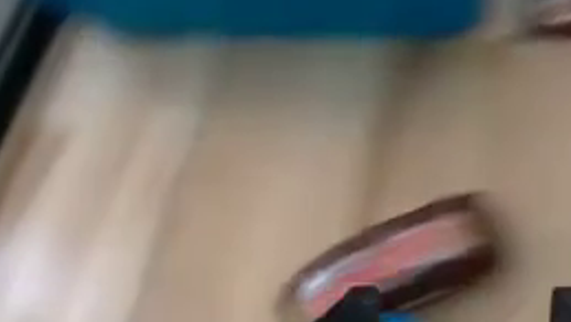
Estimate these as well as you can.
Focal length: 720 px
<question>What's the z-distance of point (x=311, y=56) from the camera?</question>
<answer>365 mm.</answer>
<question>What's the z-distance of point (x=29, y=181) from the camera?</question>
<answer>414 mm.</answer>
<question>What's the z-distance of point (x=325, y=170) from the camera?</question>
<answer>332 mm.</answer>
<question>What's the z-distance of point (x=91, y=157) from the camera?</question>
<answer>402 mm.</answer>
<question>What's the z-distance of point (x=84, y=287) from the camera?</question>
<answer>364 mm.</answer>
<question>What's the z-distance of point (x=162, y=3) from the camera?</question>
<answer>372 mm.</answer>
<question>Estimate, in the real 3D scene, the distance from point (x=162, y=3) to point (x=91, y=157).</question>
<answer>92 mm.</answer>
